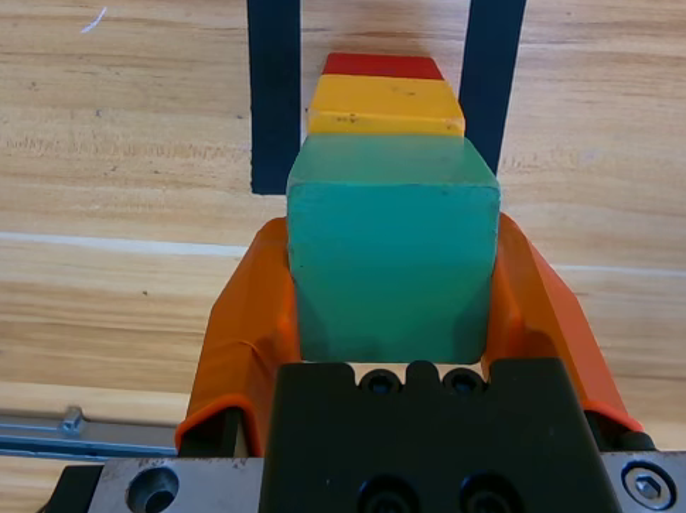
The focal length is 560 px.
Going from the black tape rectangular block seen at (273, 71) to the green cube seen at (392, 262), what are the camera-frame left/right, up/down and forward/back distances?
Right by 3.8 cm, down by 6.3 cm, back by 10.3 cm
To end up at the yellow cube seen at (386, 103), should the black tape rectangular block seen at (273, 71) be nudged left or right?
Right
Suppose the yellow cube seen at (386, 103) doesn't move. Would the black tape rectangular block seen at (273, 71) have to travel farther from the camera or closer to the camera to reach it?
Closer
